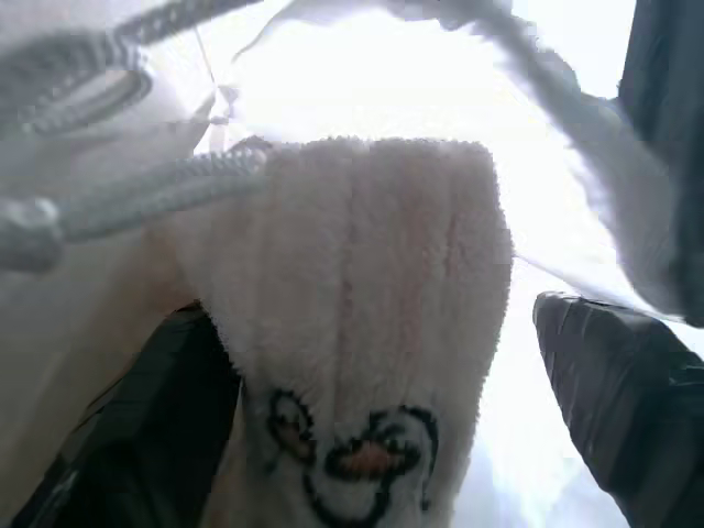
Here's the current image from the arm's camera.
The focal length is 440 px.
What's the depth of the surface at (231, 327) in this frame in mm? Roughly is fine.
about 71 mm
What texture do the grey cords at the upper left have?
Braided
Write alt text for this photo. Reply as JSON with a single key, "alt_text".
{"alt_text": "A fuzzy, pale pink cloth with a cartoon face on it hangs between two black gripper fingers, with braided grey cords at the upper left and bright light behind."}
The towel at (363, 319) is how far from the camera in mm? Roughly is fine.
about 68 mm
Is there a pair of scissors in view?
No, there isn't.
